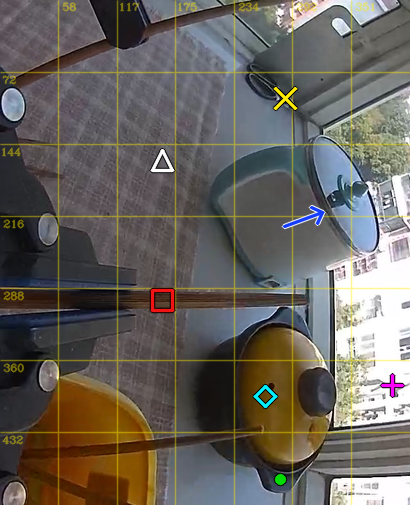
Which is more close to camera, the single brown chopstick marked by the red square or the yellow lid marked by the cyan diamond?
single brown chopstick
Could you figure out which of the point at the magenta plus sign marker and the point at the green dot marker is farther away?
point at the magenta plus sign marker
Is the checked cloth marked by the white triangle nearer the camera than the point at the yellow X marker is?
yes
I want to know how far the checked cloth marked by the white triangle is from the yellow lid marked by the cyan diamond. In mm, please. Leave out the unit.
305
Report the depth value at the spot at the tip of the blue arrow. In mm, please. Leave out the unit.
433
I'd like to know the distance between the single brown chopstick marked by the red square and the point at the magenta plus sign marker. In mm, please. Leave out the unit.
467
